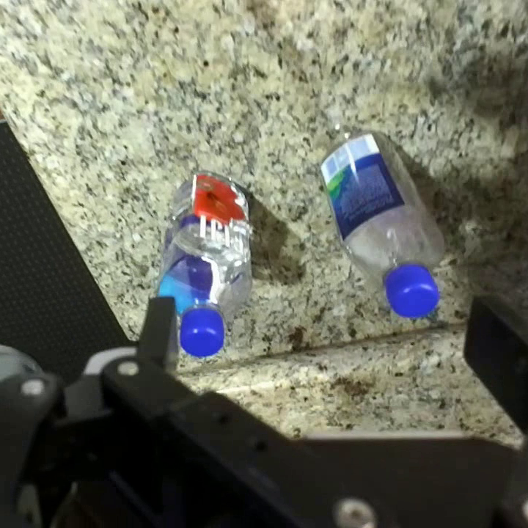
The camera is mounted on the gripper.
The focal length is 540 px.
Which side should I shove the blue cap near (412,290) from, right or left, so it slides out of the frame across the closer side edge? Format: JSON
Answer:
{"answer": "left"}
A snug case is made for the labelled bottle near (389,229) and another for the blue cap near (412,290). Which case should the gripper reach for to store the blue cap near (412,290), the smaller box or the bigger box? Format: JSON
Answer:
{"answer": "the smaller box"}
